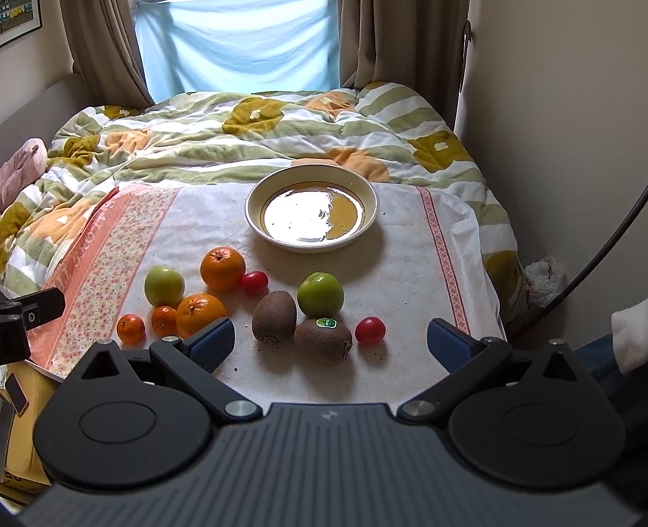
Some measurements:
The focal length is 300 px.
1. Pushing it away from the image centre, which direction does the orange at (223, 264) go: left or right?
left
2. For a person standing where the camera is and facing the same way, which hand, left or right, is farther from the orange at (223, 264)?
right
